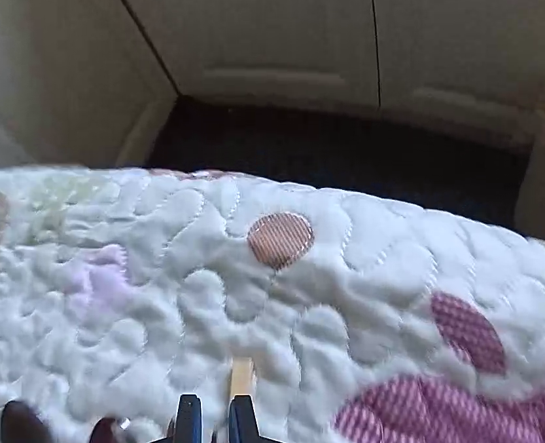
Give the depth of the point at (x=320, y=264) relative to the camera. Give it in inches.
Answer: 5.8 inches.
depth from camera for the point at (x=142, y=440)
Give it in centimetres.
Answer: 13.1 centimetres.
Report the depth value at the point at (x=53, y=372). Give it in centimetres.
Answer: 15.0 centimetres.
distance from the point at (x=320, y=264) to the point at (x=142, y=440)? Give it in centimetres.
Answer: 9.5 centimetres.
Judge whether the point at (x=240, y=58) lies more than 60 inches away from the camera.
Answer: No.
